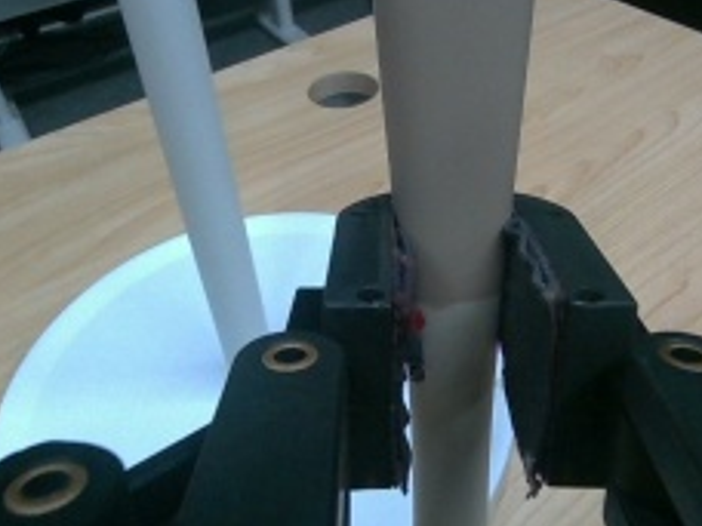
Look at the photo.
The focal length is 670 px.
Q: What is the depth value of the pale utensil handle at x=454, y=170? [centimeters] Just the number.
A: 8.4
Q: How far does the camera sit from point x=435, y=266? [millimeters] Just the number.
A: 93
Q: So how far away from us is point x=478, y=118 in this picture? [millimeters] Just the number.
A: 80
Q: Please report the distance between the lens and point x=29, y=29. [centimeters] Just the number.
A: 177.4
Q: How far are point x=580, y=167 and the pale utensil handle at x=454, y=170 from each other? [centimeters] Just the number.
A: 31.8
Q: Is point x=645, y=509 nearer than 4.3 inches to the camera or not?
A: yes
